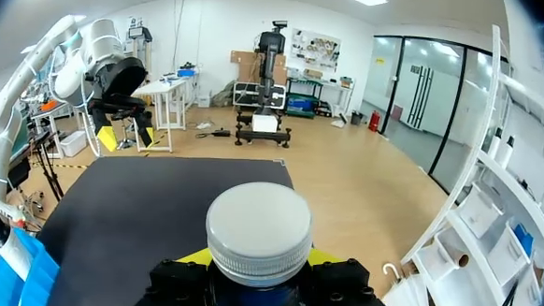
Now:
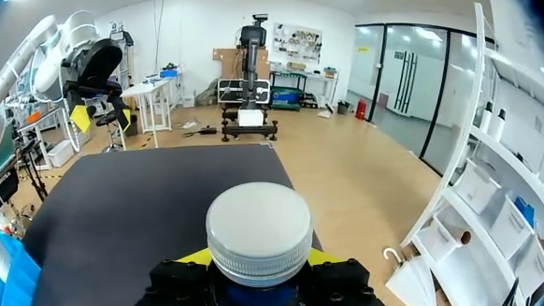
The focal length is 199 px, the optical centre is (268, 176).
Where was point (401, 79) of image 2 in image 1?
[416, 93]
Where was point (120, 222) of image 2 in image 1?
[137, 228]
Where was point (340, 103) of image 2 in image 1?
[354, 113]
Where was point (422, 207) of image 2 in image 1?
[425, 225]
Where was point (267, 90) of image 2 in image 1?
[283, 96]
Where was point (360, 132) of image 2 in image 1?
[372, 144]
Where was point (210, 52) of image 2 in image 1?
[228, 54]
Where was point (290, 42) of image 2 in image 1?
[308, 49]
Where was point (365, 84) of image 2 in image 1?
[380, 96]
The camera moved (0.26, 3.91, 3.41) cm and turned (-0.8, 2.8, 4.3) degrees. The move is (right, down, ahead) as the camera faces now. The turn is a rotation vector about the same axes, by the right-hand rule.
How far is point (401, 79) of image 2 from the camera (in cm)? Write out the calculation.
Same point in image 1: (416, 93)
Lens distortion: too large to triangulate
Estimated depth ~ 265.4 cm
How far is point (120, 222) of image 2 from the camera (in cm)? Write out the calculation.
Same point in image 1: (137, 228)
Lens distortion: too large to triangulate
Estimated depth ~ 29.4 cm
